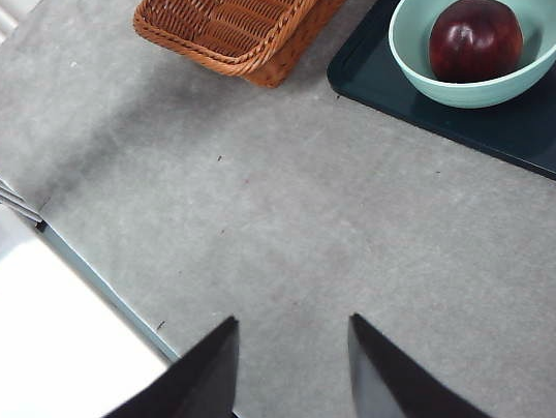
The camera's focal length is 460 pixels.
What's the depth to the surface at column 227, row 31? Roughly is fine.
I'd say 500 millimetres.
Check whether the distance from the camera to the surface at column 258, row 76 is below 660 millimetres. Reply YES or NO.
YES
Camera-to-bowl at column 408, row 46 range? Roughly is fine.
About 356 millimetres.
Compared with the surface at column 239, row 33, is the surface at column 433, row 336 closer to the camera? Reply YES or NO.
YES
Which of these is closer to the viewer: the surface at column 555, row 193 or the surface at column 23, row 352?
The closer one is the surface at column 555, row 193.
